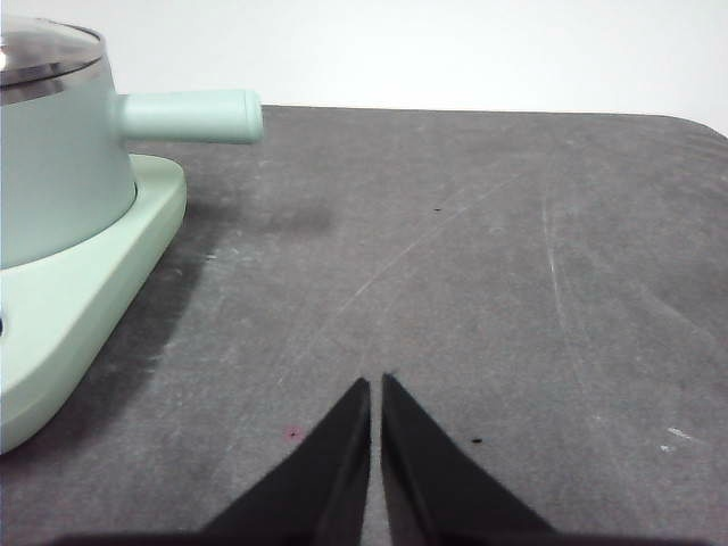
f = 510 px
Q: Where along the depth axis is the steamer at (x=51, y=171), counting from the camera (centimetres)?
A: About 25.8 centimetres from the camera.
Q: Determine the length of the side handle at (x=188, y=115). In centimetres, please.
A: Looks like 7.9 centimetres.
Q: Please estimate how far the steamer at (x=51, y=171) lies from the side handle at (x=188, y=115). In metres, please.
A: Around 0.078 metres.
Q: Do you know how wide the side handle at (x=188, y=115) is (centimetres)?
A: Best guess: 2.8 centimetres.
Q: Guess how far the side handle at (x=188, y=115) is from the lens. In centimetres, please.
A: Its depth is about 29.7 centimetres.
